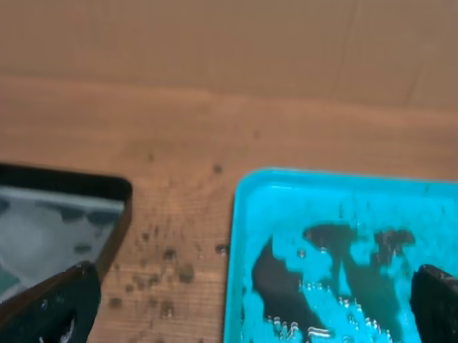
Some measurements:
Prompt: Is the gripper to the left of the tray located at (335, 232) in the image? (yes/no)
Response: yes

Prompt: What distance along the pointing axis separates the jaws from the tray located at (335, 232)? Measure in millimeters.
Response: 213 millimeters forward.

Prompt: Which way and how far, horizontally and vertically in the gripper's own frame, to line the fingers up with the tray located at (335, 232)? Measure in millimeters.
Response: 87 millimeters right / 148 millimeters down.

